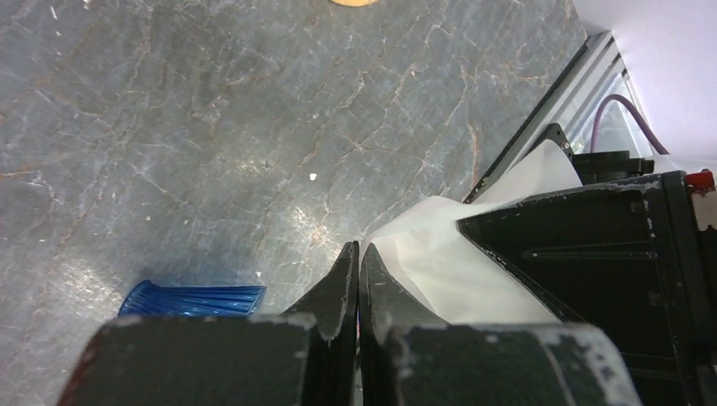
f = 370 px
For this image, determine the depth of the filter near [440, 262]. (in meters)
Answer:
That's 0.17 m.
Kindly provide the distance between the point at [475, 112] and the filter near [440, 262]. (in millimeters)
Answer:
Straight line: 315 mm.
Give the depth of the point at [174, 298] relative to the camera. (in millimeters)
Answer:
Approximately 253 mm.
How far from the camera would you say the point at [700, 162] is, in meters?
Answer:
Estimated at 0.62 m.
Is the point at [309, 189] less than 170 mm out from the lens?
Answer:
nope
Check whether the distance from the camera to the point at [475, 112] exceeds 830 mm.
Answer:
nope
